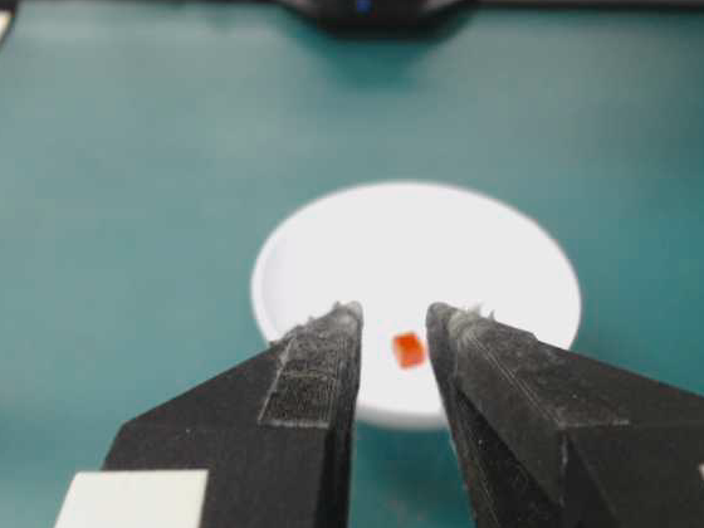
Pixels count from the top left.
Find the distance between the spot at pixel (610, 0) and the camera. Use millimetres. About 773 millimetres
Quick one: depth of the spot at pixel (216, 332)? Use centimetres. About 45.1 centimetres
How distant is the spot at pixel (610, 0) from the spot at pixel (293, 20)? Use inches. About 11.6 inches
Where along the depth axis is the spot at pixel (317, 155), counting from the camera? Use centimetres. About 58.2 centimetres
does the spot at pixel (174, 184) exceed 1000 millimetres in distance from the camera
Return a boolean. False
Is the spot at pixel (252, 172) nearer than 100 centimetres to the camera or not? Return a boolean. True
